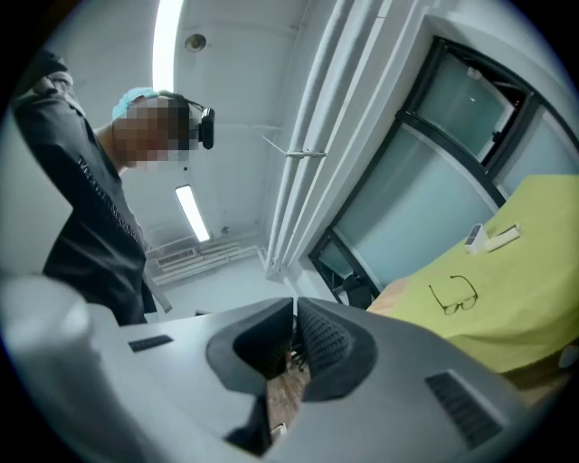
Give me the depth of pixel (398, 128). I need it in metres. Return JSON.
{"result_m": 0.88}
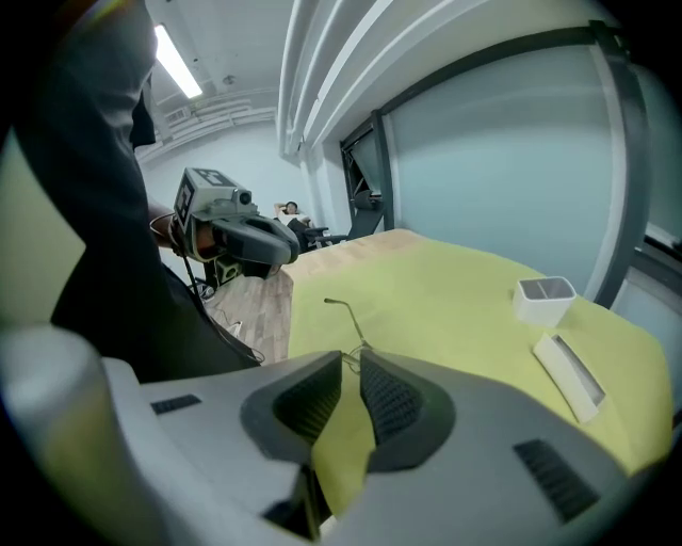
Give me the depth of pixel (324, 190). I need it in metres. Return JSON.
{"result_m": 2.24}
